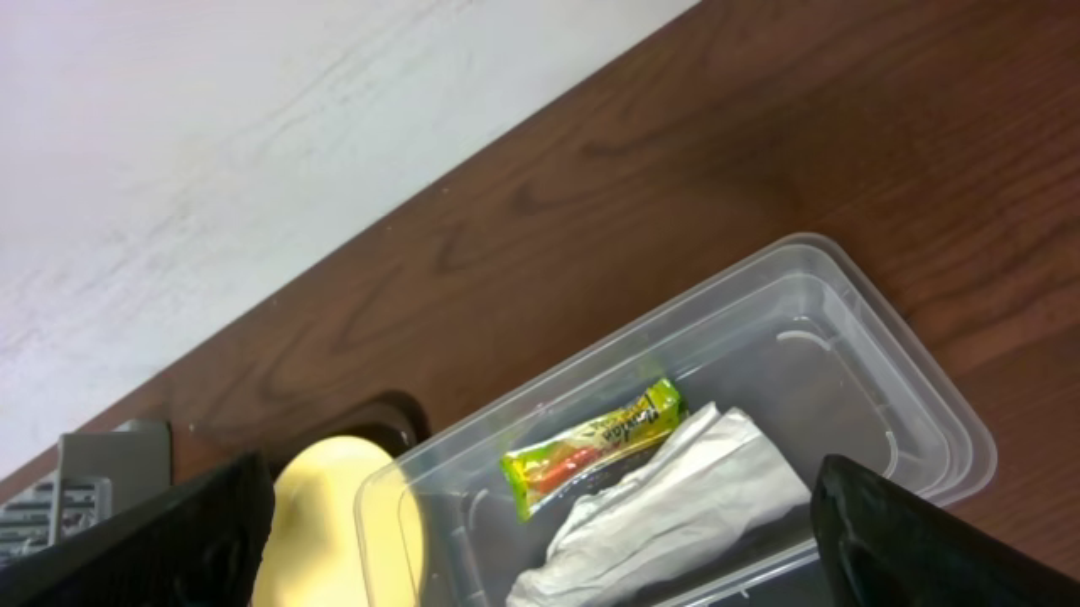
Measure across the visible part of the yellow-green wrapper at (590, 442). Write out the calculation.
True size: about 12.7 cm
Edge pixels: (512, 489), (678, 391)
Size in pixels = sqrt((678 - 512)^2 + (489 - 391)^2) = 193 px
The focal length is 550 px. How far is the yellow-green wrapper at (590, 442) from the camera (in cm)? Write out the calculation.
Depth = focal length * true size / size in pixels = 550 * 12.7 / 193 = 36.2 cm
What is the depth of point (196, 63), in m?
0.38
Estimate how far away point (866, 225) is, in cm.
35.0
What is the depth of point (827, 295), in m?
0.34
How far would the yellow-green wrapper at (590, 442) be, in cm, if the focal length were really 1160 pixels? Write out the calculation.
Depth = focal length * true size / size in pixels = 1160 * 12.7 / 193 = 76.3 cm
